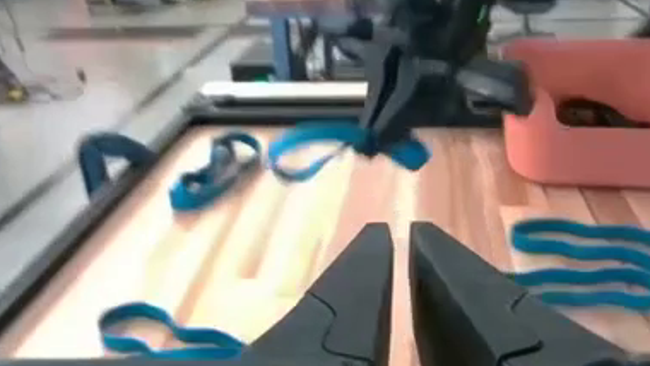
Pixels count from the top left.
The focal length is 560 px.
> Estimate how far the spot at 384,306 lies from the spot at 228,28 in the physical scene. Round it. Spell it out.
Five hundred nineteen centimetres
> I'm trying to tell which is farther from the camera, the spot at 293,19 or the spot at 212,38.
The spot at 212,38
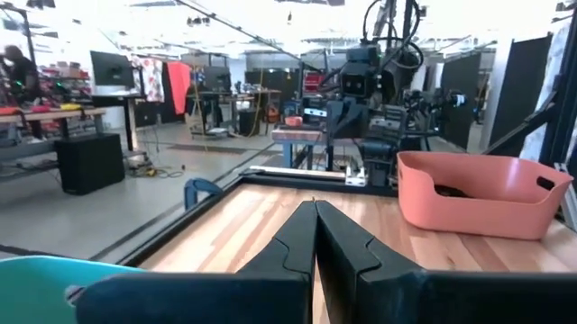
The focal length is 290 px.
> Estimate how far the spot at 364,199 lies from the spot at 277,38 in the physical scene. Round it. Spell it out.
Five hundred centimetres
> I'm trying to tell which is farther from the camera, the spot at 48,279 or the spot at 140,218.
The spot at 140,218
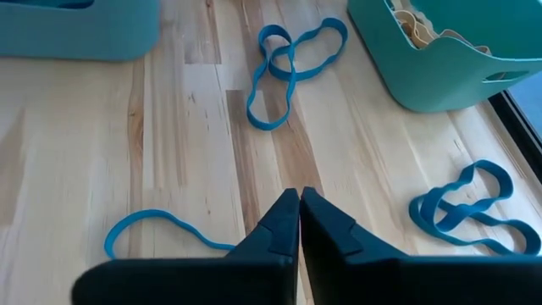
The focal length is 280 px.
> Estimate how far the spot at 432,142 lies from the spot at 236,149 in the physical scene. Round it. Spell it out.
Twenty-six centimetres
> I'm trying to tell which is farther from the camera, the spot at 52,28 or the spot at 432,142.
The spot at 432,142
